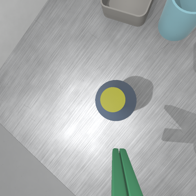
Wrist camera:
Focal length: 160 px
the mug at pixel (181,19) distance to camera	24.4 centimeters
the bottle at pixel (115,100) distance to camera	19.2 centimeters
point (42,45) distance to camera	37.3 centimeters
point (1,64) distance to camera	70.0 centimeters
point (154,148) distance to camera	32.1 centimeters
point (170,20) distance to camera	26.3 centimeters
